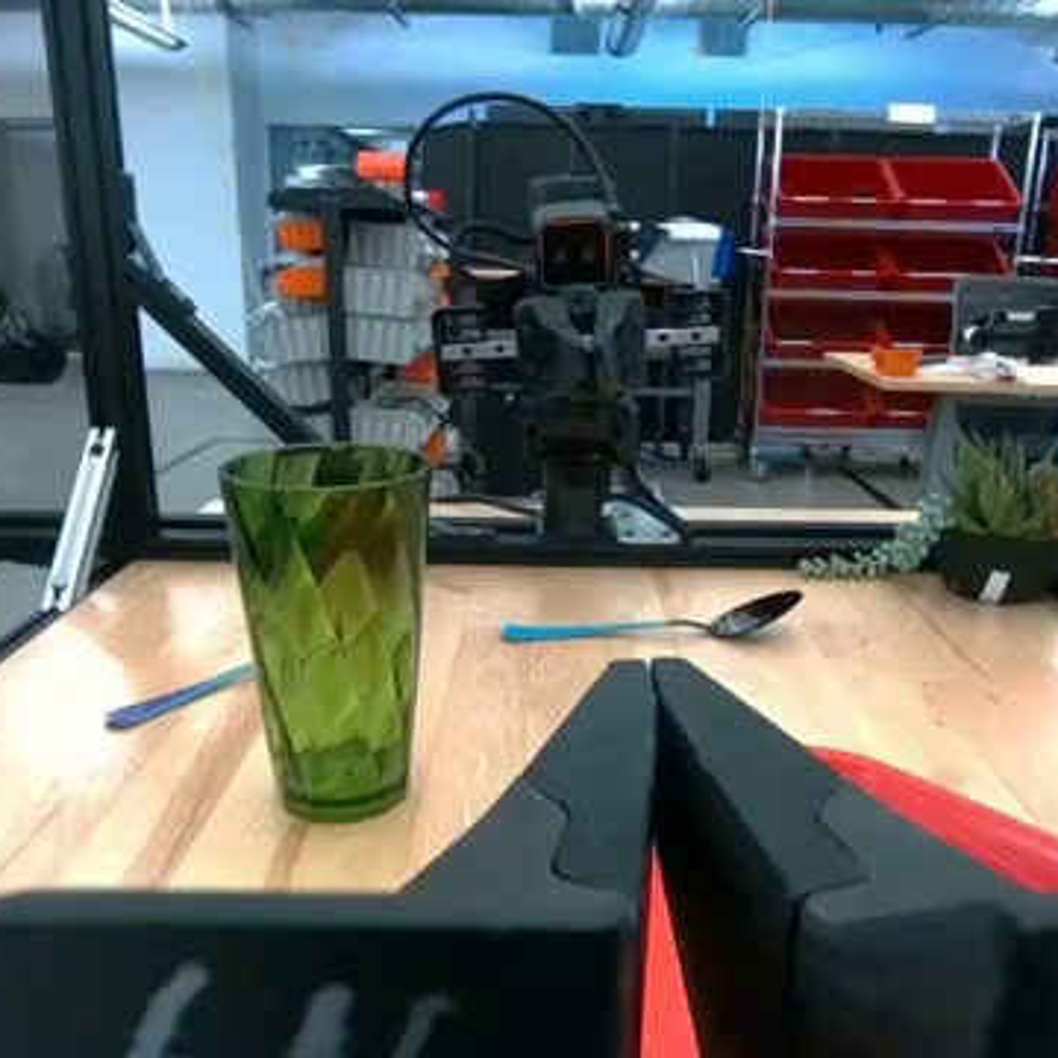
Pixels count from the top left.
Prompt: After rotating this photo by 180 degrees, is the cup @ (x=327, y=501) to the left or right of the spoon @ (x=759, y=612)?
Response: Right

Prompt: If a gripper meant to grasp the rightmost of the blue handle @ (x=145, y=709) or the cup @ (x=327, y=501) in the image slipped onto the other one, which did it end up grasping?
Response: The blue handle

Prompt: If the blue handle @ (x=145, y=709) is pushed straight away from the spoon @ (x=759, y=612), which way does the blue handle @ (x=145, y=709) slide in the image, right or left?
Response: Left

